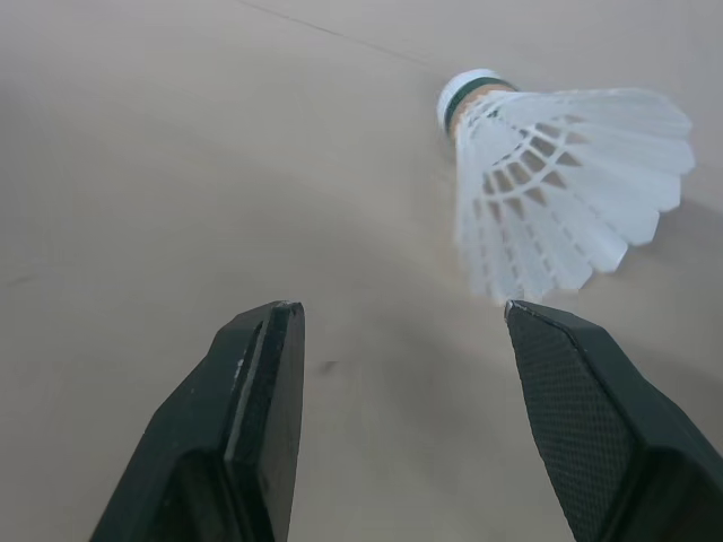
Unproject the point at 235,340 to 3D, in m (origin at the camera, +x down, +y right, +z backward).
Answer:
(0.011, -0.021, -0.073)

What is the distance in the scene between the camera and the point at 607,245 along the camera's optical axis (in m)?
0.14

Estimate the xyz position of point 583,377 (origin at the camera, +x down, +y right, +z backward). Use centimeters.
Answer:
(1.7, 3.4, -6.8)

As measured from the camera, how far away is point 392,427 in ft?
0.32

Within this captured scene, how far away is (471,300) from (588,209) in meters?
0.05

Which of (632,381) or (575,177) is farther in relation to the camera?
(575,177)

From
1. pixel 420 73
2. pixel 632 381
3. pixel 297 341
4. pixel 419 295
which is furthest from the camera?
pixel 420 73

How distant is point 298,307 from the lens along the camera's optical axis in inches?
3.79

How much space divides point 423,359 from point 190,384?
0.06m

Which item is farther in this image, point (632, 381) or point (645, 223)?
point (645, 223)

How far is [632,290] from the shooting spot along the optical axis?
13.2 centimetres

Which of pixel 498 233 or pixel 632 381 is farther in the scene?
pixel 498 233

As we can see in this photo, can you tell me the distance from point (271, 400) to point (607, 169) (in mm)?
126

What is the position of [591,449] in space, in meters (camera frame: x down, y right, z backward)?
(0.027, 0.035, -0.067)

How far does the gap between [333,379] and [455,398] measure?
0.03m

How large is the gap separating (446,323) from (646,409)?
0.06 meters

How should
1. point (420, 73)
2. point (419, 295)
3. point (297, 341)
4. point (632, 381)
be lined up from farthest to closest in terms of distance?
point (420, 73)
point (419, 295)
point (297, 341)
point (632, 381)

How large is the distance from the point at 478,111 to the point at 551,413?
10.3 centimetres

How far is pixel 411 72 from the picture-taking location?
180mm

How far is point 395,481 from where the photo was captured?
8.6 cm

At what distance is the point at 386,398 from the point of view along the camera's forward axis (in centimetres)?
10.3

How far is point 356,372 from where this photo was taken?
0.356ft

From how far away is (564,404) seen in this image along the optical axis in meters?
0.07
